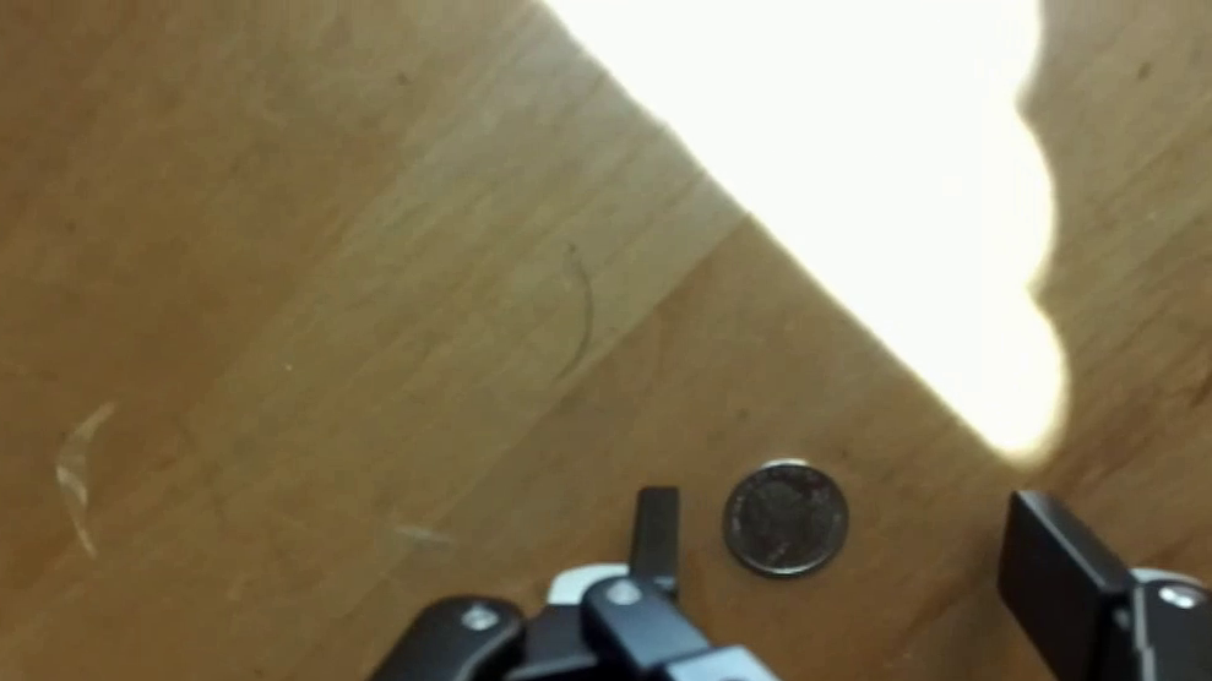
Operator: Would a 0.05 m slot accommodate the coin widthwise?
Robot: yes
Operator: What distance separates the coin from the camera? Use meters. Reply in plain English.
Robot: About 0.176 m.
